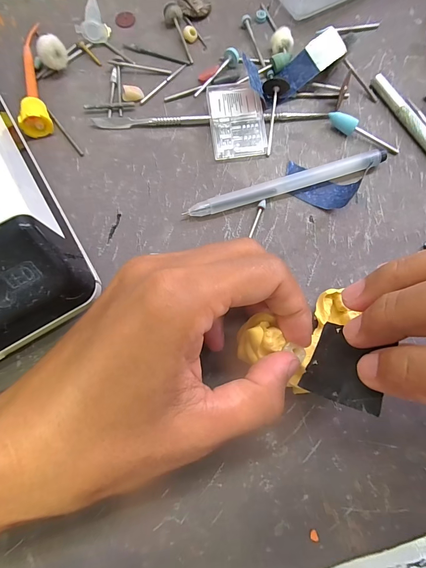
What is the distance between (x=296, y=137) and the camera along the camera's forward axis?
19.7 centimetres

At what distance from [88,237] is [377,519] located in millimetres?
212

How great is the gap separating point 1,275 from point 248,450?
13.7 cm

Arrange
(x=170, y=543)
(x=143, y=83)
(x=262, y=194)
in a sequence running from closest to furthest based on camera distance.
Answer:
(x=170, y=543) → (x=262, y=194) → (x=143, y=83)

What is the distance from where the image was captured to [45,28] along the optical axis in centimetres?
20.9

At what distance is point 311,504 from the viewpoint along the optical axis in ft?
0.49

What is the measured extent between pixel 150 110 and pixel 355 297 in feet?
0.57

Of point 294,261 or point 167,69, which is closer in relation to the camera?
point 294,261

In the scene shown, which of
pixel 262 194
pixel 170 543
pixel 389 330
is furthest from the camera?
pixel 262 194

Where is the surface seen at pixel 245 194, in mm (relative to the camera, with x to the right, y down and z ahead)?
(20, -54, 180)

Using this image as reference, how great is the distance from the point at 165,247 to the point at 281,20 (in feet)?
0.63

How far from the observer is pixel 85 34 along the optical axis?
0.665 feet

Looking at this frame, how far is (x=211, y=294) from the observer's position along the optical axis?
0.337ft

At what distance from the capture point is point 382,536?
5.76 inches

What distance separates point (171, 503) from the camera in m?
0.15

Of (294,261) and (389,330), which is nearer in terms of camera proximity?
(389,330)

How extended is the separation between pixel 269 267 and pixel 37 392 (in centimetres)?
9.1

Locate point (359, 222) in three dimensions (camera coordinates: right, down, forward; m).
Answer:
(0.090, -0.038, 0.184)

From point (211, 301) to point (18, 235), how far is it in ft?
0.24

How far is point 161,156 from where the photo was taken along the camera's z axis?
192 mm

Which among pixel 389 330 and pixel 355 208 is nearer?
pixel 389 330

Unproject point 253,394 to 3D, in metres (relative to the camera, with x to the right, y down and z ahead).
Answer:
(0.016, 0.043, 0.117)

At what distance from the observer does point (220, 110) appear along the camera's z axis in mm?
190
